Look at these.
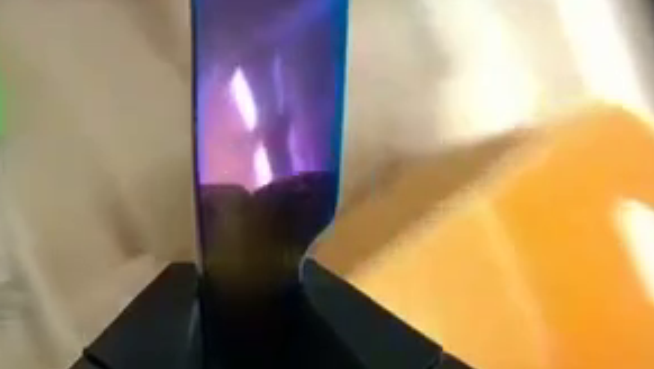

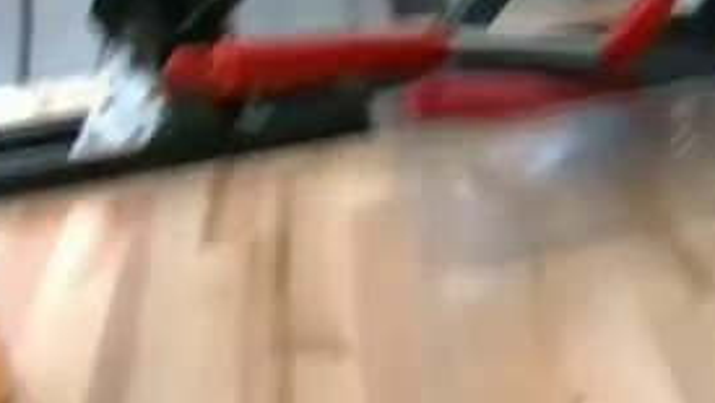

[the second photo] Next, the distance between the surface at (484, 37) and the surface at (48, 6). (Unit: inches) Around 132in.
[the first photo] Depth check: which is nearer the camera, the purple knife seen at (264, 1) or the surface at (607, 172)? The purple knife seen at (264, 1).
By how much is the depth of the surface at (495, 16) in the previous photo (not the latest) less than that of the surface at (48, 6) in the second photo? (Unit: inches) 124in.
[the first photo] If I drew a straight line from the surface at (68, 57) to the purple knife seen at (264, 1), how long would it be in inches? Around 7in.
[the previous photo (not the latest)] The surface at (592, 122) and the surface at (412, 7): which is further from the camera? The surface at (412, 7).
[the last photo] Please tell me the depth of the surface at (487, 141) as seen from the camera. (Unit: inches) Around 16in.
